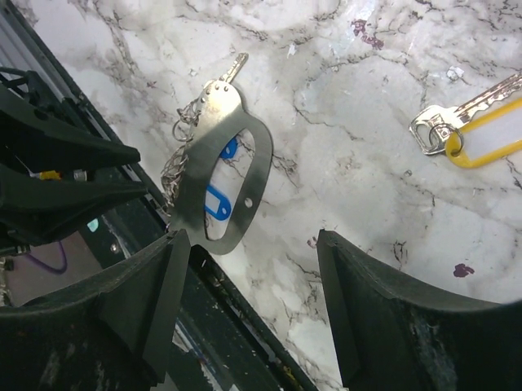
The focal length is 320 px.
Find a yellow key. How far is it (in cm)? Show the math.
Pixel: (490, 138)
Opposite edges: (479, 118), (499, 157)
Span in the image = sqrt((499 - 479)^2 + (157 - 118)^2) = 44 px
Real span: about 2.2 cm
Depth = focal length * real span / span in the image = 320 * 2.2 / 44 = 16.0 cm
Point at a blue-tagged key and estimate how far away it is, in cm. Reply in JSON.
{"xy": [220, 212], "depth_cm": 27.1}
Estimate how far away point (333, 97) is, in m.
0.203
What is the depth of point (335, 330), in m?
0.116
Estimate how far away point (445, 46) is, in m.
0.165
